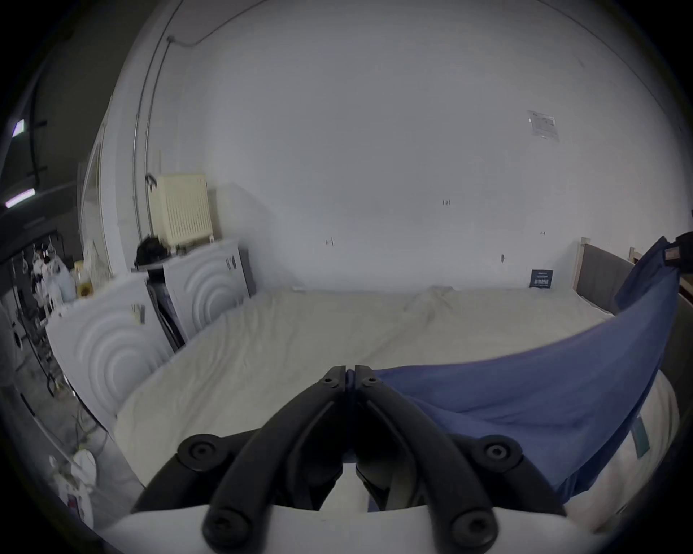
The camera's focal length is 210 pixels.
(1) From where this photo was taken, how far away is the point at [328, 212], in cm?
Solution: about 110.2 cm
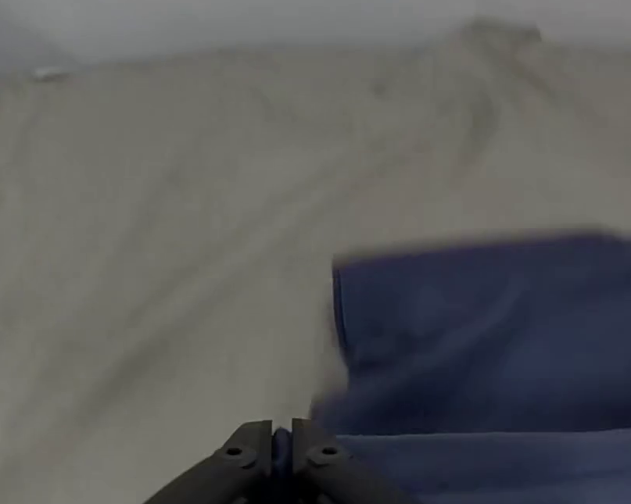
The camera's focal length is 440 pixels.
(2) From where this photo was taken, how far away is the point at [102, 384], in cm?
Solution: about 24.5 cm
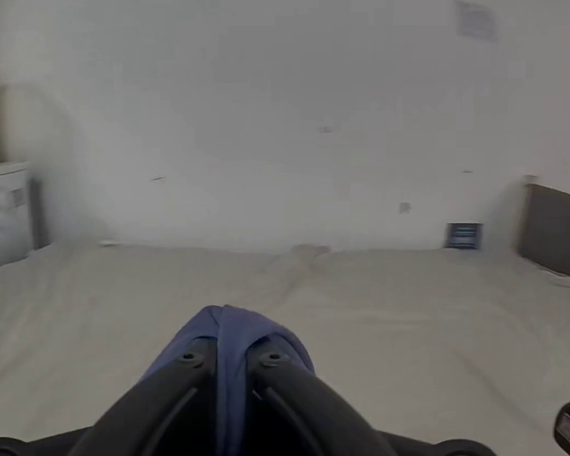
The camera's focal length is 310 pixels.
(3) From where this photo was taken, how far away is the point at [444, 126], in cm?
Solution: about 110.9 cm
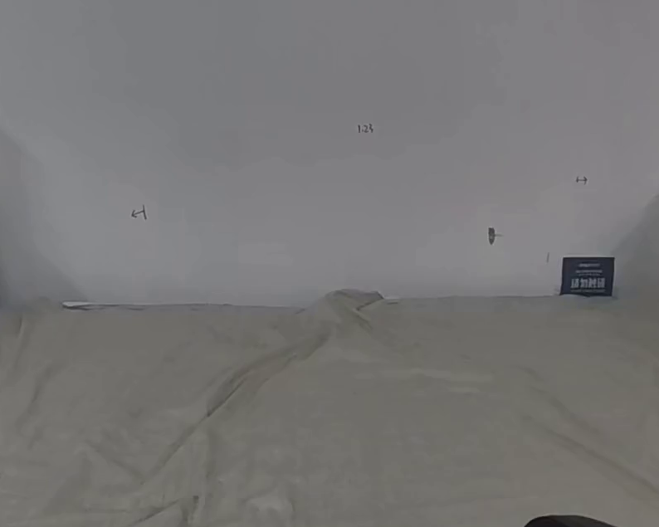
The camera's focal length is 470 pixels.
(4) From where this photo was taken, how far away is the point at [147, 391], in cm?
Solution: about 71.9 cm
